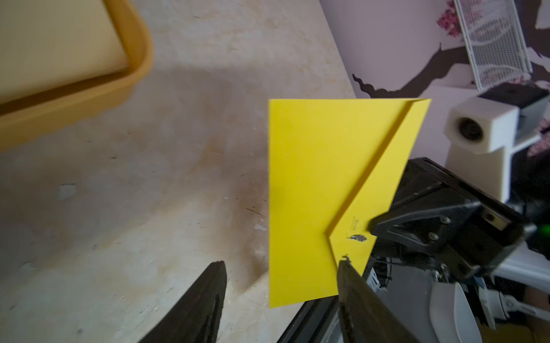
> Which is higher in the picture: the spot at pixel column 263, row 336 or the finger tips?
the finger tips
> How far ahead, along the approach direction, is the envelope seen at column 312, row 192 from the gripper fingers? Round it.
6 cm
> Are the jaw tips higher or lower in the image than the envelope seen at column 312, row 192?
lower
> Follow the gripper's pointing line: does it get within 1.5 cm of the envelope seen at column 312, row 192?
no
